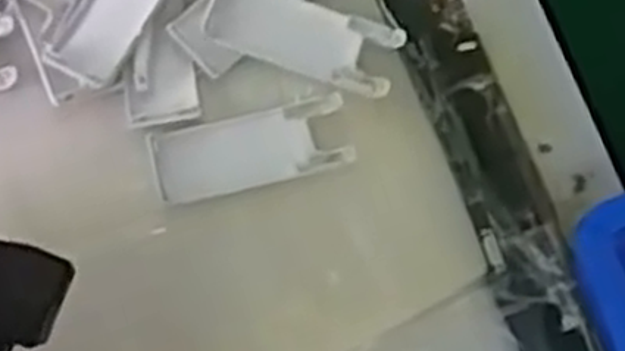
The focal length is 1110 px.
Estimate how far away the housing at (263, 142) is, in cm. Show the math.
Edge pixels: (159, 189), (353, 149)
Physical size: about 10.4 cm
Size in pixels = sqrt((353 - 159)^2 + (189 - 149)^2) = 198 px
Distance from the camera = focal length * physical size / size in pixels = 1110 * 10.4 / 198 = 58.3 cm
